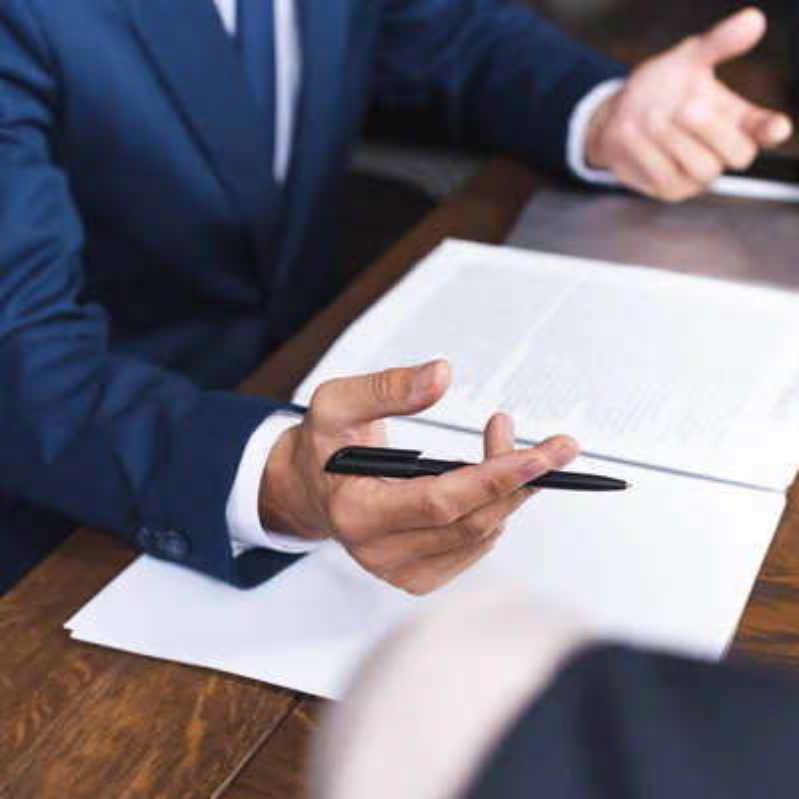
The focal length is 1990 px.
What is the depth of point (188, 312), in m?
1.282
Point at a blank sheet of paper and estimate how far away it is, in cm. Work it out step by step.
Pixel: (548, 554)
Opposite edges: (74, 632), (770, 536)
Apparent size = √((770 - 74)² + (632 - 536)²) = 703 px
Physical size ≈ 31.5 cm
Depth = focal length · physical size / apparent size = 1990 · 31.5 / 703 = 89.2 cm
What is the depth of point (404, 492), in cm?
86.4
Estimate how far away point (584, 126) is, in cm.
126.6
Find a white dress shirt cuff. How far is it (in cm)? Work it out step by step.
Pixel: (248, 492)
Opposite edges: (256, 548), (268, 416)
Apparent size = √((268 - 256)² + (548 - 416)²) = 133 px
Physical size ≈ 6.3 cm
Depth = focal length · physical size / apparent size = 1990 · 6.3 / 133 = 94.3 cm
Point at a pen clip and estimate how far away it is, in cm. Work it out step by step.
Pixel: (372, 456)
Opposite edges: (330, 458), (420, 454)
Apparent size = √((420 - 330)² + (458 - 454)²) = 90 px
Physical size ≈ 3.9 cm
Depth = focal length · physical size / apparent size = 1990 · 3.9 / 90 = 86.2 cm
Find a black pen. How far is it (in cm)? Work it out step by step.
Pixel: (438, 468)
Opposite edges: (330, 460), (626, 484)
Apparent size = √((626 - 330)² + (484 - 460)²) = 297 px
Physical size ≈ 13.0 cm
Depth = focal length · physical size / apparent size = 1990 · 13.0 / 297 = 87.1 cm
